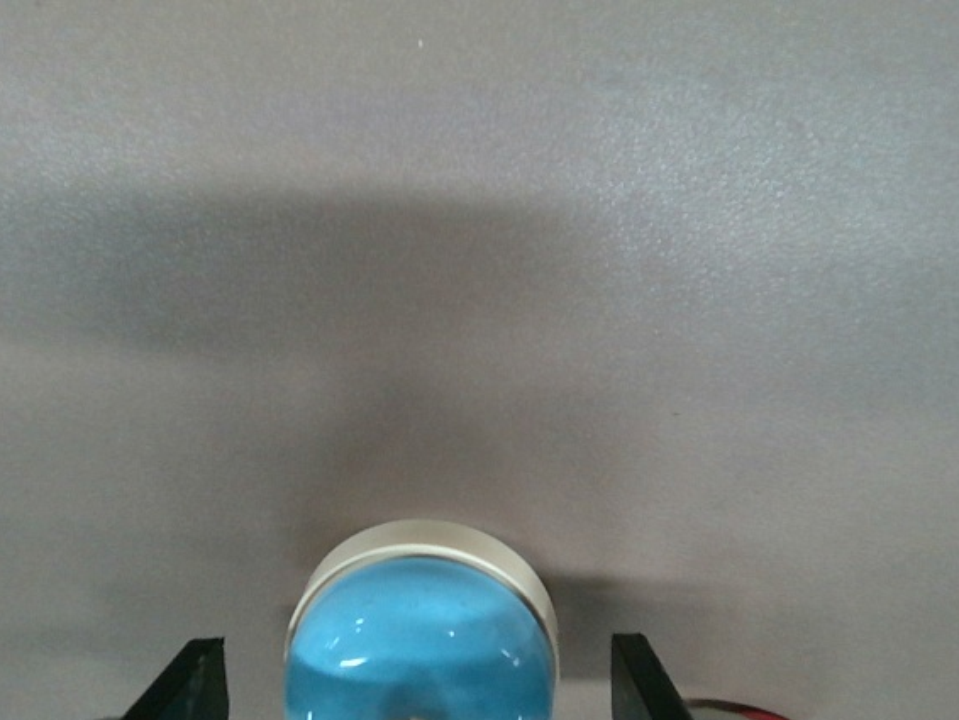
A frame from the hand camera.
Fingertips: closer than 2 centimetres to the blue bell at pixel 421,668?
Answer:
no
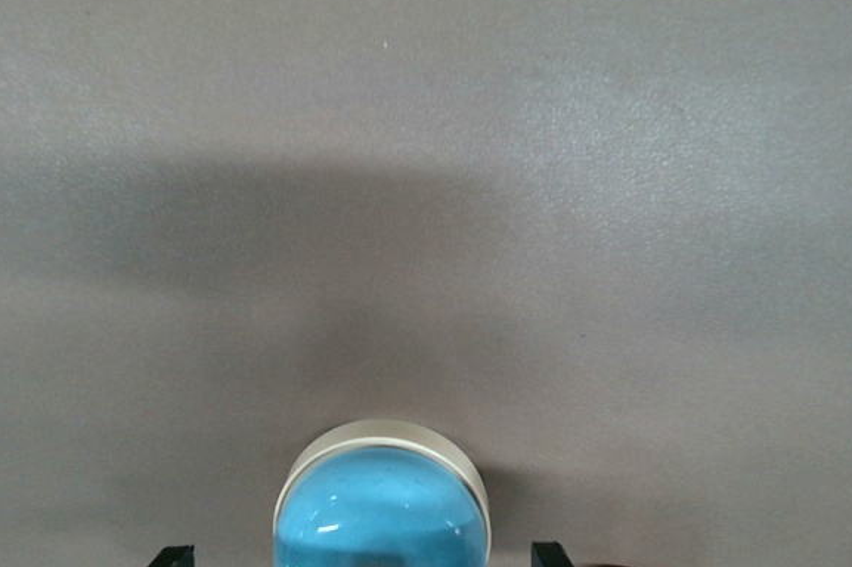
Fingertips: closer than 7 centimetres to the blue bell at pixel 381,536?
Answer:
yes
